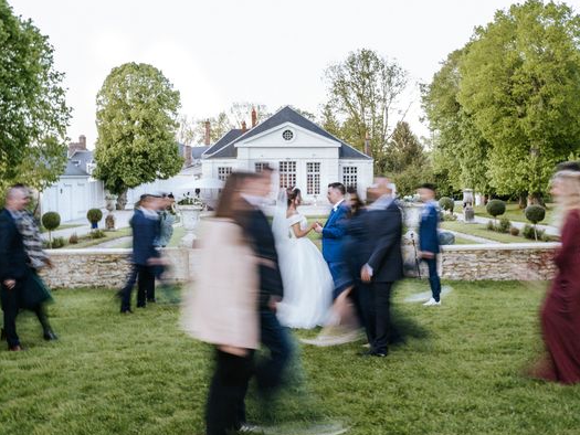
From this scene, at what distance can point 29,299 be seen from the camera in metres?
7.40

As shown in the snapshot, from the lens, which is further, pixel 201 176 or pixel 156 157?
pixel 201 176

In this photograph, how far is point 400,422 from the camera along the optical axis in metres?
4.86

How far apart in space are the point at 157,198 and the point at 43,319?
248cm

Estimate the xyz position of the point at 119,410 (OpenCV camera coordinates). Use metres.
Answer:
(-1.45, 1.64, 5.24)

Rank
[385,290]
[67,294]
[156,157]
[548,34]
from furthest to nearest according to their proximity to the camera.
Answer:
1. [156,157]
2. [548,34]
3. [67,294]
4. [385,290]

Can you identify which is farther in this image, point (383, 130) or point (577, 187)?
point (383, 130)

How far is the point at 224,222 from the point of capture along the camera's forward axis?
12.4ft

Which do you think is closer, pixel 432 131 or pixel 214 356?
pixel 214 356

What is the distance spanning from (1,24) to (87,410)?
21523 mm

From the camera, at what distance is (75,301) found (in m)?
10.7

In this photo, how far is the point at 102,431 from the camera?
478cm

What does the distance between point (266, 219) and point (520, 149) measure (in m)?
32.8

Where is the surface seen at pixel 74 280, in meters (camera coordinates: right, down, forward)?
(-4.32, 1.27, 12.34)

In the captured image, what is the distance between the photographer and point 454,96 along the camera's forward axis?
1673 inches

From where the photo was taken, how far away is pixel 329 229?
8230 mm

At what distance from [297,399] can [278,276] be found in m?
1.72

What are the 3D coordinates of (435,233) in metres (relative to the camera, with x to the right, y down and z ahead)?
(2.17, 0.24, 9.06)

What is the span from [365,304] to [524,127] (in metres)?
28.2

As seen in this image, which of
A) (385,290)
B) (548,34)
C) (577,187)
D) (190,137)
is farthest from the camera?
(190,137)

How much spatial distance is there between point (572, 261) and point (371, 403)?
87.5 inches

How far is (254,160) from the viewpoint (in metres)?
49.7

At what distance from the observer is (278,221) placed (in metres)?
7.71
